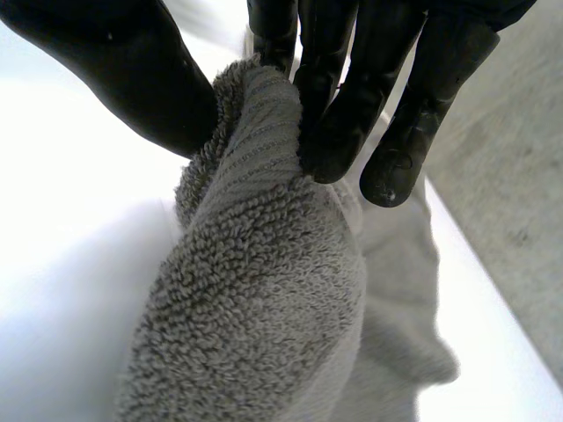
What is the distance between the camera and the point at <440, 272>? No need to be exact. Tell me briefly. I'd estimate 477 mm.
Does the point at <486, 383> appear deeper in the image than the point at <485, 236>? no
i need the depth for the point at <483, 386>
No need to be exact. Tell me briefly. The point at <483, 386> sits about 401 mm away.
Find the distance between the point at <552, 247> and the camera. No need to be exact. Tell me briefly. Maybe 516 mm.
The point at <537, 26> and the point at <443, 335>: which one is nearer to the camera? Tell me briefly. Pretty sure it's the point at <443, 335>.
